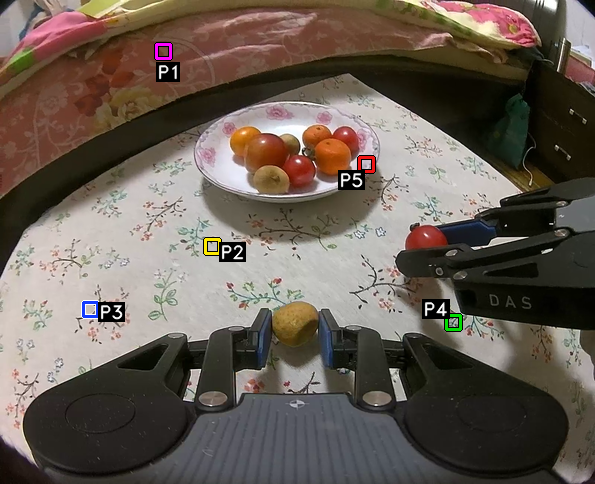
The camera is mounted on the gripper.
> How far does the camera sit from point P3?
Roughly 6.9 inches.
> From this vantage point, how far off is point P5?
Roughly 9.4 inches.
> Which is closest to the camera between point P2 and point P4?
Point P4.
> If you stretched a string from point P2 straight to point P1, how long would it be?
Roughly 9.8 inches.
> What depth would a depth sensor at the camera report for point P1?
Roughly 9.3 inches.
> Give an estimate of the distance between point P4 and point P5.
Roughly 6.1 inches.
